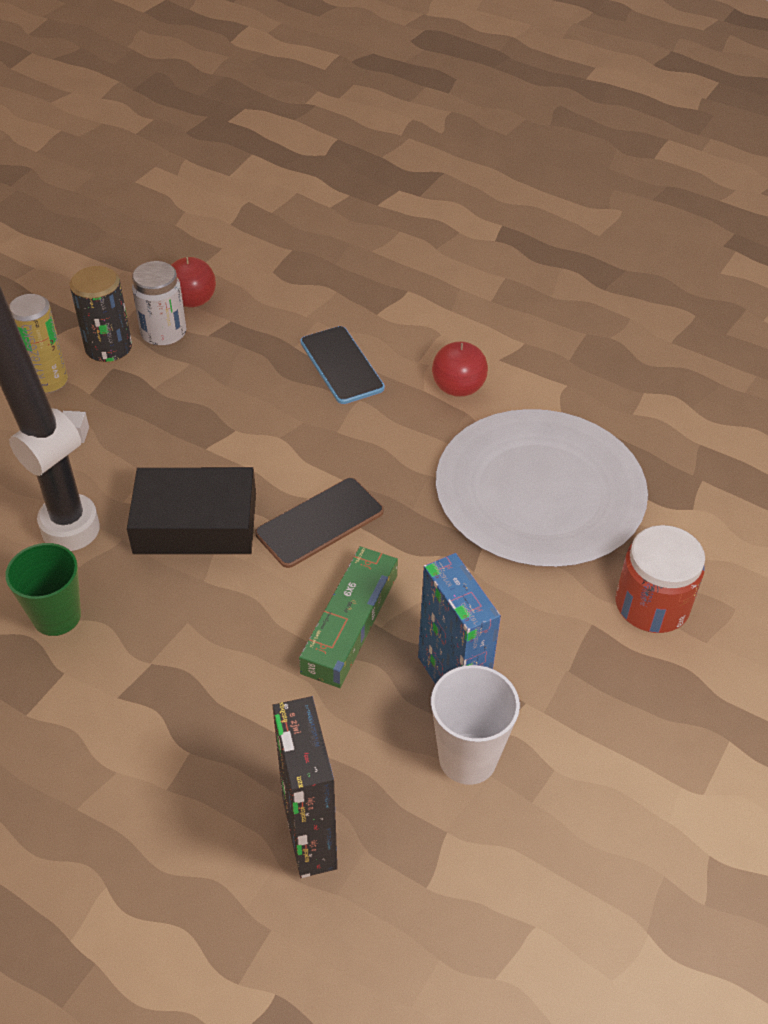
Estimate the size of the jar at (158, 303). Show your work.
True size ≈ 11.5 cm
Edges: (151, 261), (165, 344)
Size in pixels = √((165 - 151)² + (344 - 261)²) = 84 px
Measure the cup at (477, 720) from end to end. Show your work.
True size ≈ 12.2 cm
Edges: (470, 666), (485, 779)
Size in pixels = √((485 - 470)² + (779 - 666)²) = 114 px
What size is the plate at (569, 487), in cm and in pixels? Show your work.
True size ≈ 26.4 cm
Edges: (437, 487), (646, 487)
Size in pixels = 646 - 437 = 209 px
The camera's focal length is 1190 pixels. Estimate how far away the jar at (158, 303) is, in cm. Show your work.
Distance = focal length · true size / size in pixels = 1190 · 11.5 / 84 = 162.9 cm
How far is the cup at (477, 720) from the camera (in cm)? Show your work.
Distance = focal length · true size / size in pixels = 1190 · 12.2 / 114 = 127.4 cm
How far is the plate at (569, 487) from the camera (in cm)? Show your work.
Distance = focal length · true size / size in pixels = 1190 · 26.4 / 209 = 150.3 cm
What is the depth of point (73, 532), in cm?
141.0
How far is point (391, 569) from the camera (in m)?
1.377
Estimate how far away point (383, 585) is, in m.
1.362
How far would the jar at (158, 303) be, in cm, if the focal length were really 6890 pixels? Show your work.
Distance = focal length · true size / size in pixels = 6890 · 11.5 / 84 = 943.3 cm
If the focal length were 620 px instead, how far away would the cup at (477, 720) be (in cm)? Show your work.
Distance = focal length · true size / size in pixels = 620 · 12.2 / 114 = 66.4 cm
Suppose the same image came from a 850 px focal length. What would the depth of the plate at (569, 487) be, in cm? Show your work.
Distance = focal length · true size / size in pixels = 850 · 26.4 / 209 = 107.4 cm
